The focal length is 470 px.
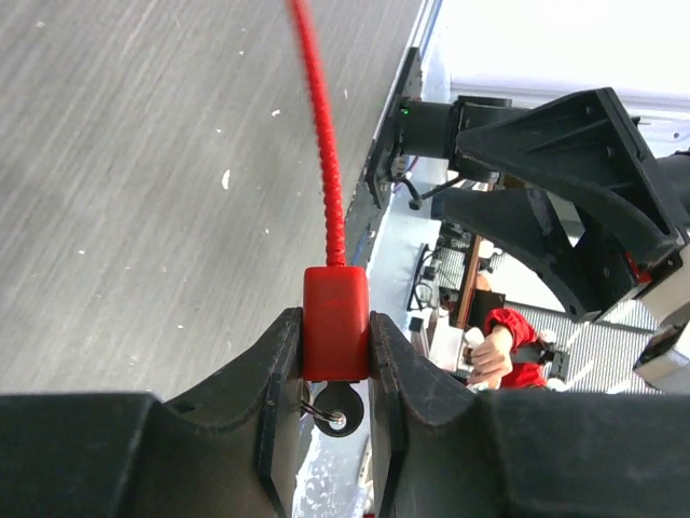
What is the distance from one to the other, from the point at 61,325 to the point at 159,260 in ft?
0.178

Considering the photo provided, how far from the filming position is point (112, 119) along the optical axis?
0.179 meters

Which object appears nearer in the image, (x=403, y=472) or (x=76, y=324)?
(x=403, y=472)

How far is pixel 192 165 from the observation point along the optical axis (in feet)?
0.750

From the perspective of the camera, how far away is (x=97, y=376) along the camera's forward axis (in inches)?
7.71

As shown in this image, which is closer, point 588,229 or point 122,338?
point 122,338

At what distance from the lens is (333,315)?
13.2cm

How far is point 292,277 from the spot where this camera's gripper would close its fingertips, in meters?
0.224

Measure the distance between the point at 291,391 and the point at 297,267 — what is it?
25.8 cm

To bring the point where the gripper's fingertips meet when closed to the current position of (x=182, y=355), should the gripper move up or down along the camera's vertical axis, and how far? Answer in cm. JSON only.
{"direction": "down", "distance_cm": 3.4}

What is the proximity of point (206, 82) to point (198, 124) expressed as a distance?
0.069 ft

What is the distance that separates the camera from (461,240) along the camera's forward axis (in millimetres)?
3980

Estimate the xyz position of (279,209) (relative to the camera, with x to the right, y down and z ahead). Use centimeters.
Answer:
(-4.6, -3.4, 32.7)

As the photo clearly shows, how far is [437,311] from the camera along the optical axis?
3.703 ft

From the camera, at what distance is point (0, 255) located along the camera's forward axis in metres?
0.148

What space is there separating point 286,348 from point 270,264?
0.735 ft

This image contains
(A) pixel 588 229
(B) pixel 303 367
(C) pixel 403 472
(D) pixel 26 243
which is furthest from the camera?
(A) pixel 588 229

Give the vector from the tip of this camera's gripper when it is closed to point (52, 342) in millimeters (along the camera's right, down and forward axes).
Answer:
(-105, 13, 23)

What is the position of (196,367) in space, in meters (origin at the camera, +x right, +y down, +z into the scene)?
(-0.085, 0.062, 0.265)

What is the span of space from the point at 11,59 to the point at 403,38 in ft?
1.542

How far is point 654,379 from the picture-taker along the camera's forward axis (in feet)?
0.762

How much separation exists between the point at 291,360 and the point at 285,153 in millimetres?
228

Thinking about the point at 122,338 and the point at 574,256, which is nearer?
the point at 122,338

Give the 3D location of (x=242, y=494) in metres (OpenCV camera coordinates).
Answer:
(-0.014, 0.032, 0.062)

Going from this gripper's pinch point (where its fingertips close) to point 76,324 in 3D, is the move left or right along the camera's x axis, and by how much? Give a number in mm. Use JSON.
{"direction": "left", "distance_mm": 101}

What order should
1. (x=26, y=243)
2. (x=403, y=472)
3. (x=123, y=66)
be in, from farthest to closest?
(x=123, y=66) → (x=26, y=243) → (x=403, y=472)

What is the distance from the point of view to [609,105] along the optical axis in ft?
0.830
